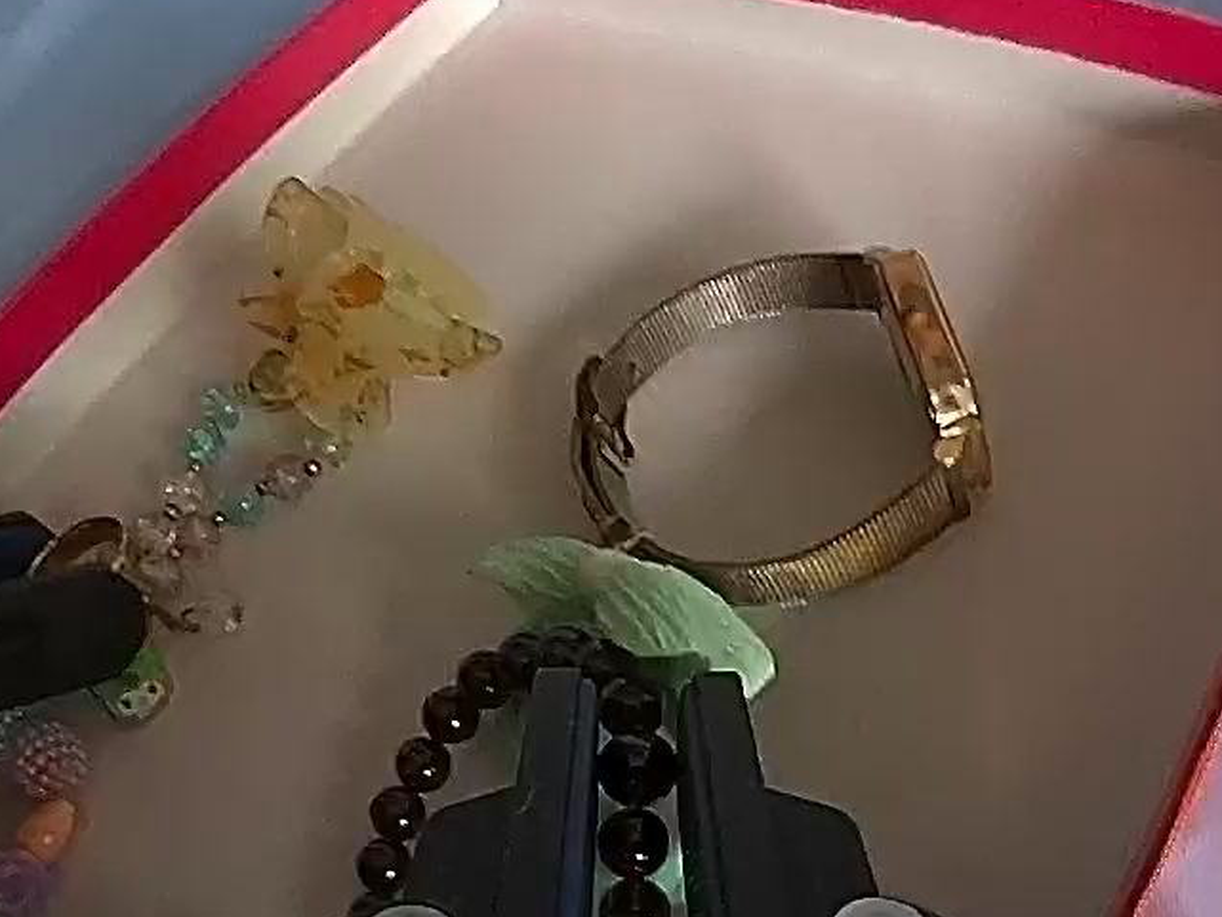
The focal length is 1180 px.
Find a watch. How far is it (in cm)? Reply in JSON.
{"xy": [887, 285], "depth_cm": 16.3}
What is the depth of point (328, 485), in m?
0.192
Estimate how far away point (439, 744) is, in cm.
15.1
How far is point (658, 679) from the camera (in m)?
0.130
